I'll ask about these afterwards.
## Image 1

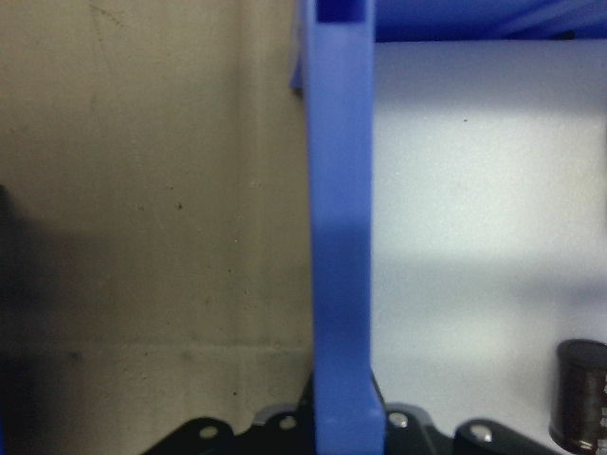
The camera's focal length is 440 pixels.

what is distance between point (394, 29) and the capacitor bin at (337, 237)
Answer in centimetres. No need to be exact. roughly 14 centimeters
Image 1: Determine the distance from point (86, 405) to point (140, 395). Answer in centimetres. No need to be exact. roughly 3 centimeters
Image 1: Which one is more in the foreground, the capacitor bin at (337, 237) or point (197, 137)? the capacitor bin at (337, 237)
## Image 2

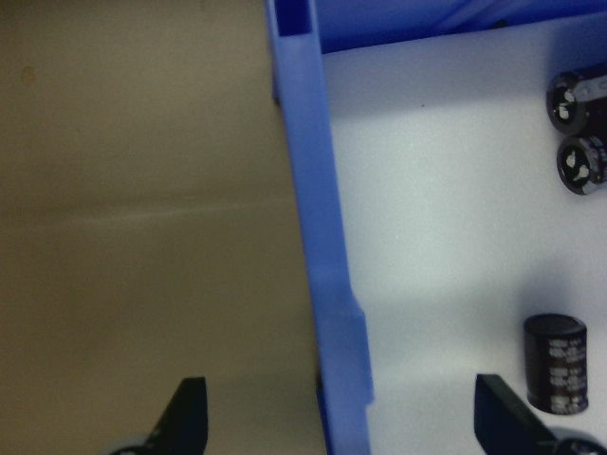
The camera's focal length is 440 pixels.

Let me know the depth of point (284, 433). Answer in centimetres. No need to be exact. roughly 28 centimeters
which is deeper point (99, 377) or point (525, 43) point (99, 377)
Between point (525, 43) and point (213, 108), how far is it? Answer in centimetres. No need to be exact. roughly 17 centimeters
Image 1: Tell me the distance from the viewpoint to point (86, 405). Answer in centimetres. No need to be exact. roughly 24 centimeters
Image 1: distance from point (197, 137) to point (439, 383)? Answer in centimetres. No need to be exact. roughly 18 centimeters
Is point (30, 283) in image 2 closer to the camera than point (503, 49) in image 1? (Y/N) N
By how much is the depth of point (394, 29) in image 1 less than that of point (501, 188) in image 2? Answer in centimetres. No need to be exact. 4 centimeters
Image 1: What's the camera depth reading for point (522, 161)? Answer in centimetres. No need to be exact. roughly 22 centimeters
